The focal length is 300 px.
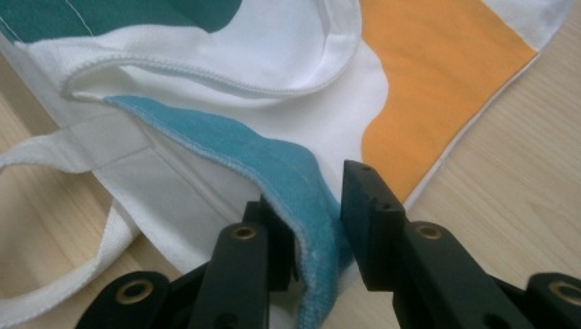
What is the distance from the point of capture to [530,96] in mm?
243

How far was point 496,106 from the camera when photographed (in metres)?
0.229

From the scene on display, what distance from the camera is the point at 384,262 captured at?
0.077m
